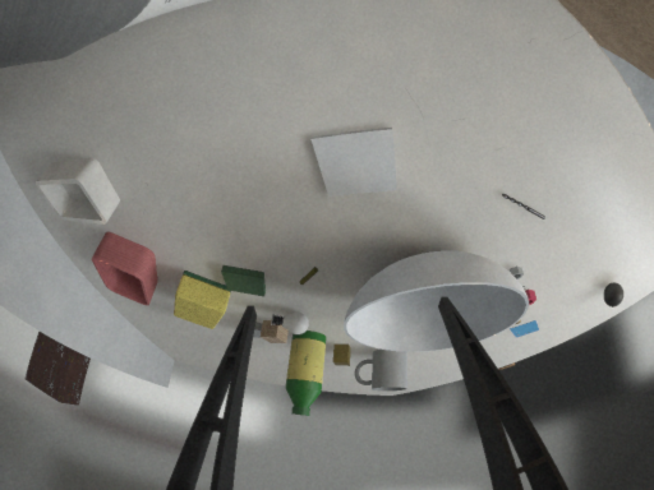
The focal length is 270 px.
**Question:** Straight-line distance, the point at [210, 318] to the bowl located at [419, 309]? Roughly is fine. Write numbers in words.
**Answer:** twenty-eight centimetres

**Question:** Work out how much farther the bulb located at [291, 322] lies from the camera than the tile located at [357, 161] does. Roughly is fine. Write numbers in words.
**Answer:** twenty centimetres

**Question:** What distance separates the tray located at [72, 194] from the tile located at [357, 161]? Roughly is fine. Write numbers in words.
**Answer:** thirty centimetres

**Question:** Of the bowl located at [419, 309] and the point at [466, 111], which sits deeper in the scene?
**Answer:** the bowl located at [419, 309]

